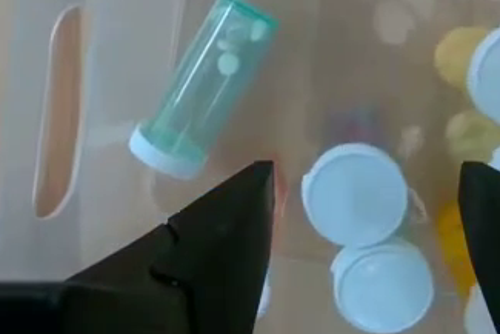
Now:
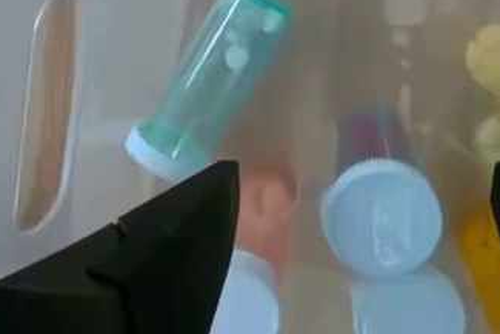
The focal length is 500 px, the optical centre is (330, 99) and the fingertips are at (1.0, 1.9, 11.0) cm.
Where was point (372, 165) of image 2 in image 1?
[346, 147]
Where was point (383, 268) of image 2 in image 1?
[358, 239]
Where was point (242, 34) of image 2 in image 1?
[232, 43]
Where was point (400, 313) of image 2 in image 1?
[375, 280]
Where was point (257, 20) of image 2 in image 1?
[245, 30]
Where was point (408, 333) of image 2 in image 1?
[382, 298]
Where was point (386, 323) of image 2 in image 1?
[363, 289]
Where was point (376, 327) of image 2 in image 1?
[353, 292]
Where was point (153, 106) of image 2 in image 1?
[153, 110]
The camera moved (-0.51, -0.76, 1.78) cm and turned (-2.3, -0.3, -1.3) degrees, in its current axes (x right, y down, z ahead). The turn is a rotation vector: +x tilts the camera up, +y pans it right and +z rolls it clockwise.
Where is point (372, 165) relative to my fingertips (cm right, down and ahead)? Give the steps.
In image 1: (346, 147)
Lens distortion: small
Corrected for the turn = (346, 147) rotated by (2.3, 0.3, 1.3) degrees = (348, 127)
Shift in y = 127 − 165 = -38 px
Pixels from centre = 127 − 99 = 28 px
Depth = (focal length × move down − pixels from centre × move ahead) / shift = (500 × (-0.76) − 28 × 1.78) / (-38) = (-380 − 49.84) / (-38) = -429.84 / (-38) = 11.3 cm
Right of the camera = (x − centre x) × depth / focal length = (372 − 330) × 11.3 / 500 = 0.9 cm
Down from the camera = (y − centre y) × depth / focal length = (165 − 99) × 11.3 / 500 = 1.5 cm
From the fingertips = (right, down, depth) − fingertips = (0.9, 1.5, 11.3) − (1.0, 1.9, 11.0) = (-0.1, -0.4, 0.3) cm
Would the fingertips close on that exact spot? yes
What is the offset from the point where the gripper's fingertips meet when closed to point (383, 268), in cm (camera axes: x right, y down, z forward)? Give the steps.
In image 1: (358, 239)
Lens distortion: small
Corrected for the turn = (358, 239) rotated by (2.3, 0.3, 1.3) degrees = (357, 218)
Shift in y = 218 − 268 = -50 px
Pixels from centre = 218 − 99 = 119 px
Depth = (focal length × move down − pixels from centre × move ahead) / shift = (500 × (-0.76) − 119 × 1.78) / (-50) = (-380 − 211.82) / (-50) = -591.82 / (-50) = 11.8 cm
Right of the camera = (x − centre x) × depth / focal length = (383 − 330) × 11.8 / 500 = 1.3 cm
Down from the camera = (y − centre y) × depth / focal length = (268 − 99) × 11.8 / 500 = 4.0 cm
From the fingertips = (right, down, depth) − fingertips = (1.3, 4.0, 11.8) − (1.0, 1.9, 11.0) = (0.3, 2.1, 0.8) cm
Would the fingertips close on that exact spot? no
